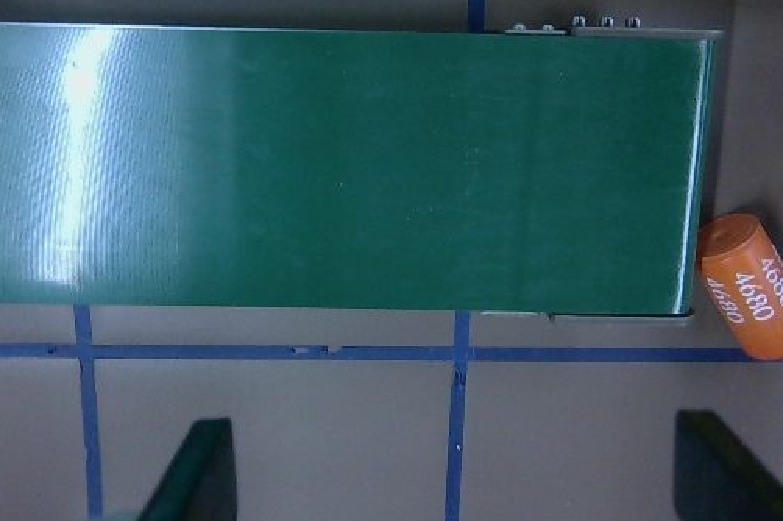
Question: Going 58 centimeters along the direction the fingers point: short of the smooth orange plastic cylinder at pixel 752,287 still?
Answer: No

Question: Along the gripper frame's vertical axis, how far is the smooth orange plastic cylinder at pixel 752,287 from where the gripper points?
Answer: The up/down move of the end effector in its own frame that lines it up with the smooth orange plastic cylinder at pixel 752,287 is 4.0 centimeters down.

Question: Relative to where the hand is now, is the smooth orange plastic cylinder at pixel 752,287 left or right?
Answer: Right for the smooth orange plastic cylinder at pixel 752,287.

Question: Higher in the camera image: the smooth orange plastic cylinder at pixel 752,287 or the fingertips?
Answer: The smooth orange plastic cylinder at pixel 752,287 is higher in the camera image.

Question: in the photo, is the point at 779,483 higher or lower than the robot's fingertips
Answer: The point at 779,483 is lower in the photo.

